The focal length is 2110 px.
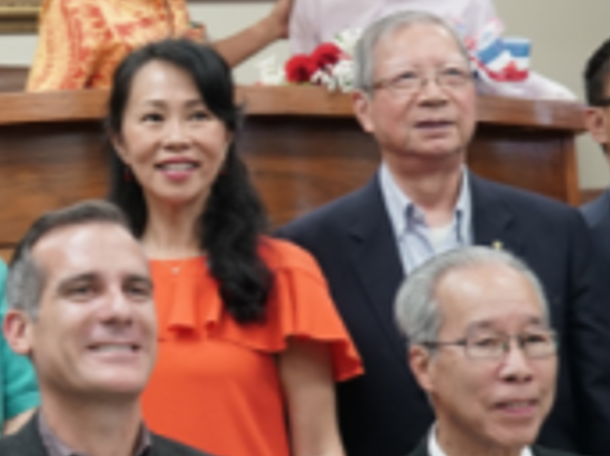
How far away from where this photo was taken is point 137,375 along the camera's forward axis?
2829mm

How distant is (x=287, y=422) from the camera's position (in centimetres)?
341

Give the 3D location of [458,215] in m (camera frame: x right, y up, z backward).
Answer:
(0.26, 0.02, -3.75)

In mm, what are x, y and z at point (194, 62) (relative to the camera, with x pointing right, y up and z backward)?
(-184, 276, -3524)

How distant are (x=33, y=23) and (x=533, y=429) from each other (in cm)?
523

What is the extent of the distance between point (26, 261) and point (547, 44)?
582cm

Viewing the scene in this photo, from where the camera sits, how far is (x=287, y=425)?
341 cm

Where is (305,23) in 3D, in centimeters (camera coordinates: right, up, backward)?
(0, 64, -660)

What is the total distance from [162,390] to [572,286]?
781mm

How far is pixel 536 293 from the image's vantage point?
3.10 meters

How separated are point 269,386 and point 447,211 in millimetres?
584

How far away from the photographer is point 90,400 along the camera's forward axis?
9.32ft

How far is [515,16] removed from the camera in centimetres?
859

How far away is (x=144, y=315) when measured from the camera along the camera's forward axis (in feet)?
9.43

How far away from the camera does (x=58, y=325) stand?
2831mm

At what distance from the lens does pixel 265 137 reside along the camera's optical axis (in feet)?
15.5
